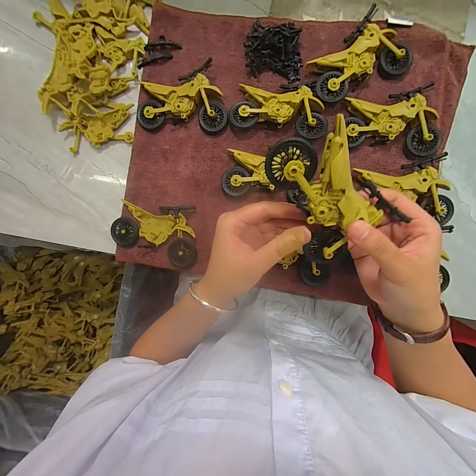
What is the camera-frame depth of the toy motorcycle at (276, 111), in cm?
26.7
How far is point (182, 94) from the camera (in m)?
0.27
